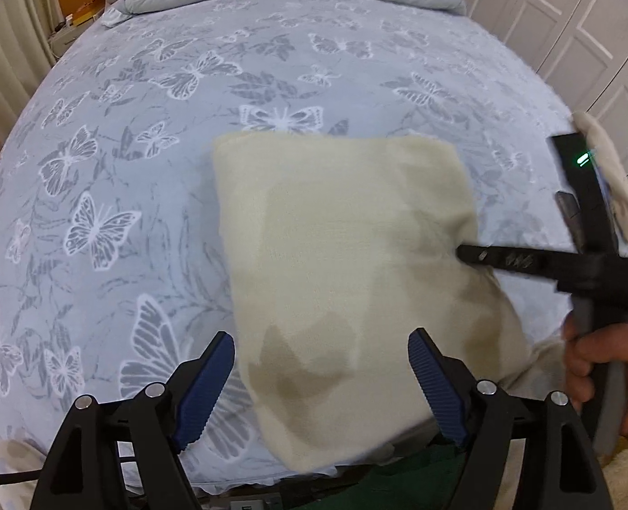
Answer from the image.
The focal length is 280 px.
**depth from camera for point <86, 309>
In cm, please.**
Approximately 21.5 cm

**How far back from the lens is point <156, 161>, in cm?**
Approximately 29.0 cm

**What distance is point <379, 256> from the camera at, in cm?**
Approximately 19.9 cm

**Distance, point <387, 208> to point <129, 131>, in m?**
Approximately 0.368 m

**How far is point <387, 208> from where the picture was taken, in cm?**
Approximately 21.4 cm

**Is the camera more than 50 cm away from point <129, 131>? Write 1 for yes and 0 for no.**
0

